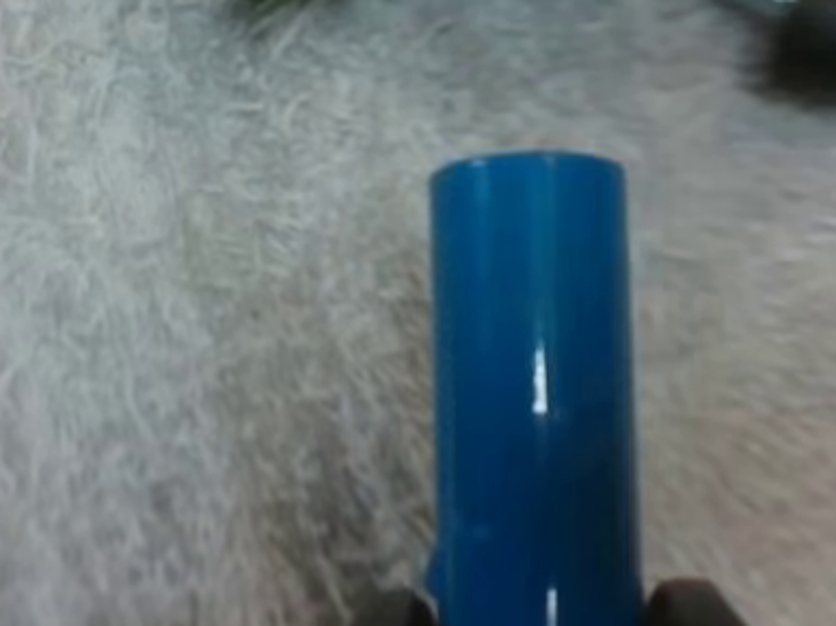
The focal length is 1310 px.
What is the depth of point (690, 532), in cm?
16.4
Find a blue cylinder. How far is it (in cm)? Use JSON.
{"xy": [534, 583], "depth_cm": 9.0}
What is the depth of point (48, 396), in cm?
16.8
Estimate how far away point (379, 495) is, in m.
0.17
